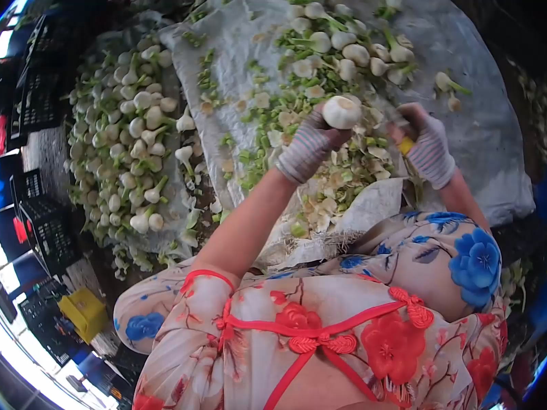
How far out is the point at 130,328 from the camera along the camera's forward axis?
226mm

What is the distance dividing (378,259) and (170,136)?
0.607 meters

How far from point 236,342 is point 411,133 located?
30.5cm

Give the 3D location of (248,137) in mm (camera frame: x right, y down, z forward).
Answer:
(-62, -170, 508)

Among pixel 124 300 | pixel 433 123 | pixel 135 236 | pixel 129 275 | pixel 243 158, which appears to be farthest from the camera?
pixel 129 275

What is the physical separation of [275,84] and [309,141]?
301mm

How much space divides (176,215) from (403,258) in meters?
0.627

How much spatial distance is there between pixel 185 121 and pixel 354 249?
0.519 meters

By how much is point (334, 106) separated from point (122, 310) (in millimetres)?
435

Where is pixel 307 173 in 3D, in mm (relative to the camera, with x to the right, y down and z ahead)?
(47, -44, 287)

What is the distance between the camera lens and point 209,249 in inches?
11.09

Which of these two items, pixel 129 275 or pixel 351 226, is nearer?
pixel 351 226

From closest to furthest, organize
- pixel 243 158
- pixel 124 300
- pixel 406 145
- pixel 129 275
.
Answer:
pixel 406 145 → pixel 124 300 → pixel 243 158 → pixel 129 275

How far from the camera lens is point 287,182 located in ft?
0.946

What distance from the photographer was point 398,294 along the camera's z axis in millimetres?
156

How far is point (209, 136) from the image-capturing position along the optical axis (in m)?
0.513

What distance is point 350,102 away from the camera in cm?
24.3

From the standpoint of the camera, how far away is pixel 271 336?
0.160m

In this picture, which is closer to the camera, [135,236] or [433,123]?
[433,123]

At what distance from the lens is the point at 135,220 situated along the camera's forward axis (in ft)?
1.839

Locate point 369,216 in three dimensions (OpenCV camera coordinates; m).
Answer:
(0.211, 0.023, 0.427)

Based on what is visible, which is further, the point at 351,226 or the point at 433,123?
the point at 351,226

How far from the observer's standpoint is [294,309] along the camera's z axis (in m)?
0.194
